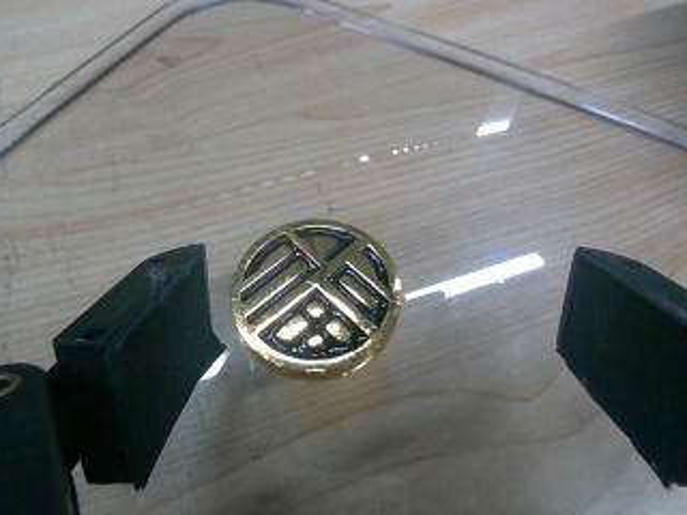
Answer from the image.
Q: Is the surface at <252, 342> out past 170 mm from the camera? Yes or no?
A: no
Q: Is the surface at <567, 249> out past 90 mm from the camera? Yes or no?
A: yes
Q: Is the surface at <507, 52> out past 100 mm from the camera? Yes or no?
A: yes
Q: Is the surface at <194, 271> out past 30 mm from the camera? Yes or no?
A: yes
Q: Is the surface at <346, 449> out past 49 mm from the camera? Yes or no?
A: yes
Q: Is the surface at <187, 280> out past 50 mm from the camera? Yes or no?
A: yes
